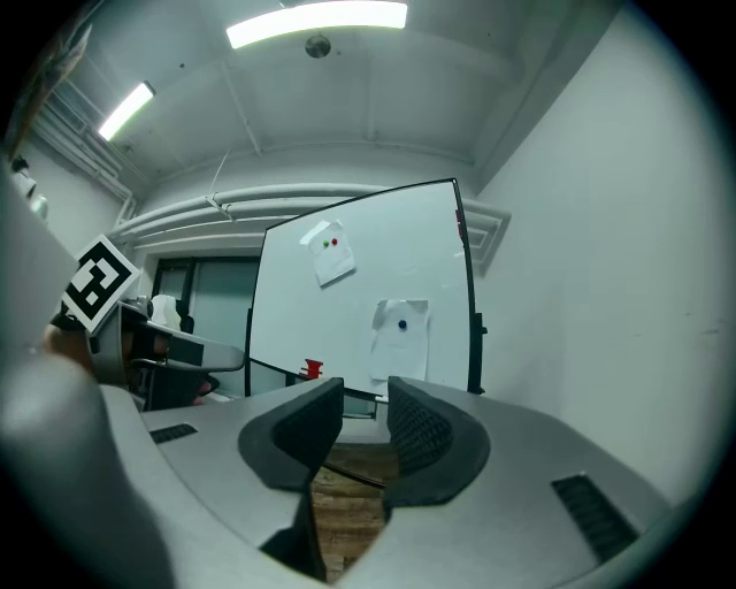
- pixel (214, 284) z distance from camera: 67.4 in
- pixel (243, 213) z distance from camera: 52.0 in
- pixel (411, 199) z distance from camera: 27.2 in
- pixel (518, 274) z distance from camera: 45.3 in
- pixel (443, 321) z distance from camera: 21.9 in
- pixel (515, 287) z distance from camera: 46.3 in
